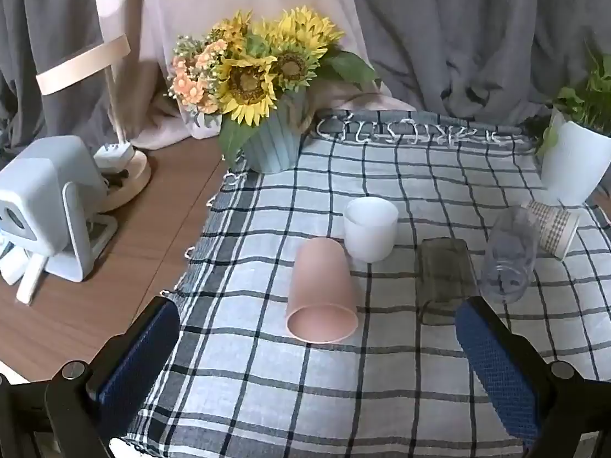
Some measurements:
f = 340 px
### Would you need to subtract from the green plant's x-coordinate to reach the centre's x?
yes

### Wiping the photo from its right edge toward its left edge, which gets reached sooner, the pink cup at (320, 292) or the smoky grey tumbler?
the smoky grey tumbler

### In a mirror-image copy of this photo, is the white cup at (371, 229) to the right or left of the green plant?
right

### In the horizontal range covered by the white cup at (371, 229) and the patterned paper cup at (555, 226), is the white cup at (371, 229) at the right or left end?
left

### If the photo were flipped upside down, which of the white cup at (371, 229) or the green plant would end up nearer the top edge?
the white cup

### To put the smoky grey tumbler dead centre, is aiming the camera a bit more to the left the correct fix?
no

